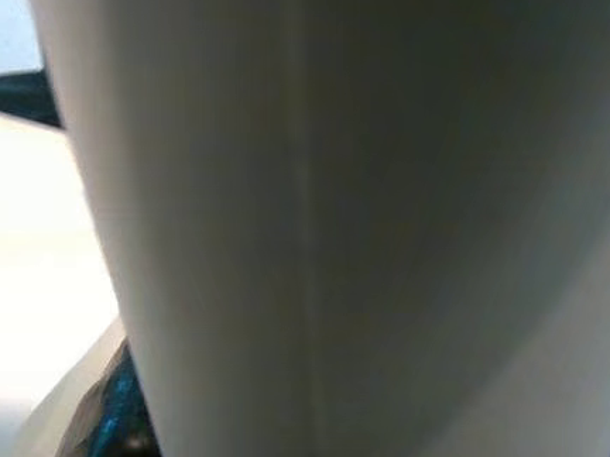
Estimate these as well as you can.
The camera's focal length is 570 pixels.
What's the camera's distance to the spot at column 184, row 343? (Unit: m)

Roughly 0.062 m from the viewpoint.

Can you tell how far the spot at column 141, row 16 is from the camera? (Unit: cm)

Looks like 4.7 cm.

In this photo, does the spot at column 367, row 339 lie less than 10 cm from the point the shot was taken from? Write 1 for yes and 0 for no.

1

